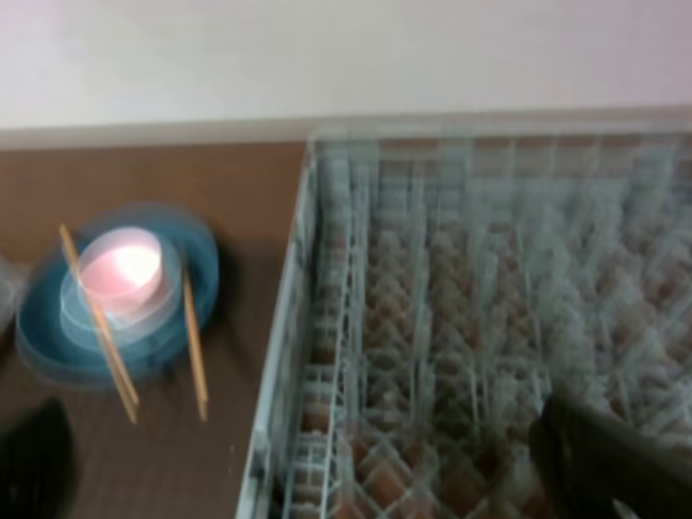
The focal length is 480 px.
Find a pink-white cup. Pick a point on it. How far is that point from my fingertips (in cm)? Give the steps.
Where the fingertips would meet: pixel (293, 435), depth ≈ 9.5 cm
Pink-white cup: pixel (120, 260), depth ≈ 44.0 cm
Ahead = object depth - fingertip depth = 44.0 - 9.5 = 34.5 cm
Right of the fingertips ≈ -16.0 cm
Down from the fingertips ≈ -3.5 cm
Distance = sqrt(ahead^2 + right^2 + down^2) = sqrt(34.5^2 + (-16.0)^2 + (-3.5)^2) = 38.2 cm
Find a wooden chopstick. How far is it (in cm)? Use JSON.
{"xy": [114, 363], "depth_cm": 41.1}
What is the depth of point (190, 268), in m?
0.513
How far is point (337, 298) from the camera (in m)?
0.468
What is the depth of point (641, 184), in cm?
47.7
